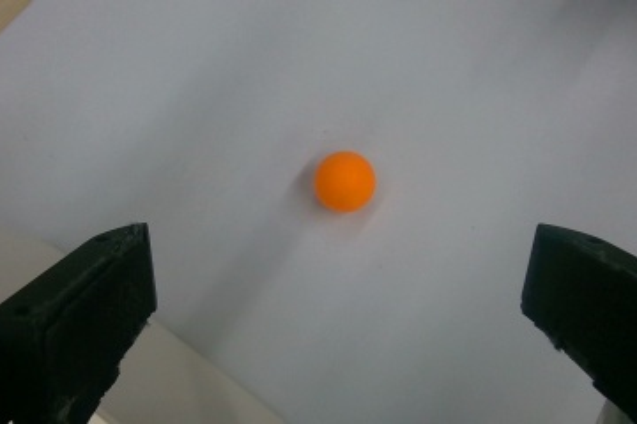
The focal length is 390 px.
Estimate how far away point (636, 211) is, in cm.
28.1
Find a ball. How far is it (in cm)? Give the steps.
Location: (345, 181)
Edge pixels: (314, 181), (376, 181)
Apparent size = 376 − 314 = 62 px
Actual size ≈ 4.0 cm
Distance = focal length × actual size / apparent size = 390 × 4.0 / 62 = 25.2 cm
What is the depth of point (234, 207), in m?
0.277
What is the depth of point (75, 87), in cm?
29.6
